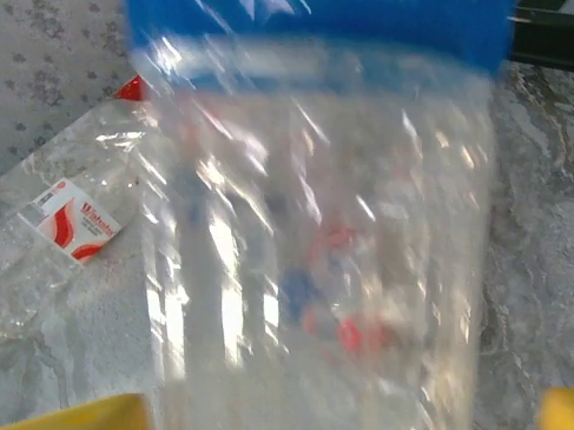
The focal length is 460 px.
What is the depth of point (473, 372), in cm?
26.9
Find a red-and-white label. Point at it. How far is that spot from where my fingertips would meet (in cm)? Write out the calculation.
Where the fingertips would meet: pixel (346, 415), depth: about 9.3 cm
Red-and-white label: pixel (71, 219), depth: about 38.4 cm
Ahead = object depth - fingertip depth = 38.4 - 9.3 = 29.1 cm
Right of the fingertips: about -22.8 cm
Down from the fingertips: about -5.3 cm
Distance = sqrt(ahead^2 + right^2 + down^2) = sqrt(29.1^2 + (-22.8)^2 + (-5.3)^2) = 37.3 cm
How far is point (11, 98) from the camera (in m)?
0.58
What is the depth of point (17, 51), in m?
0.56
